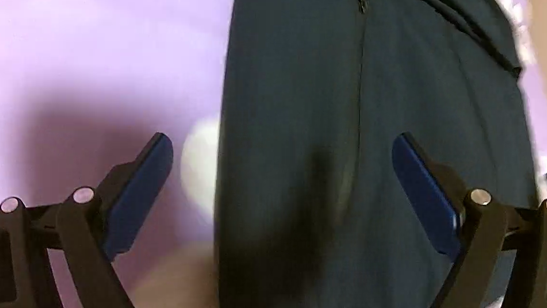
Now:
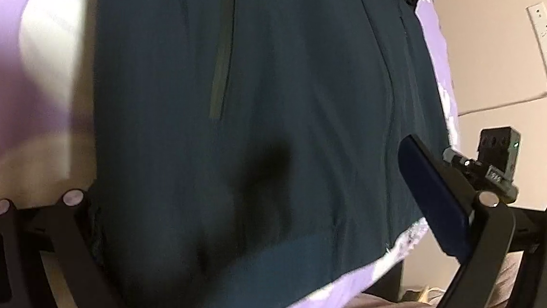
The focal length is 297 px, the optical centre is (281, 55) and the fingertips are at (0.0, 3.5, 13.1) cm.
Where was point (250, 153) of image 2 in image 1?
[364, 252]
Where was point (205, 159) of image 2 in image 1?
[329, 258]
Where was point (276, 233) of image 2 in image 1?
out of view
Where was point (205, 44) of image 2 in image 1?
[335, 163]
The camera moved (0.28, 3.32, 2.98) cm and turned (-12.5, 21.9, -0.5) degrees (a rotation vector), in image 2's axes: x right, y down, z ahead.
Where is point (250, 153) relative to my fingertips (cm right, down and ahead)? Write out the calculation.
Same point in image 1: (364, 252)
Lens distortion: too large to triangulate
Estimated depth ≈ 15.0 cm
Right of the camera ≈ -1.6 cm
Down from the camera ≈ 5.1 cm
From the fingertips = (right, down, depth) − fingertips = (-1.6, 5.1, 15.0) − (0.0, 3.5, 13.1) = (-1.6, 1.6, 1.9) cm
Between the fingers? no
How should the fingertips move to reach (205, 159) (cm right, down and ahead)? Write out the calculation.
Same point in image 1: (329, 258)
Lens distortion: too large to triangulate
Estimated depth ≈ 12.8 cm
Right of the camera ≈ -3.5 cm
Down from the camera ≈ 4.8 cm
From the fingertips = (right, down, depth) − fingertips = (-3.5, 4.8, 12.8) − (0.0, 3.5, 13.1) = (-3.5, 1.3, -0.3) cm
Between the fingers? maybe
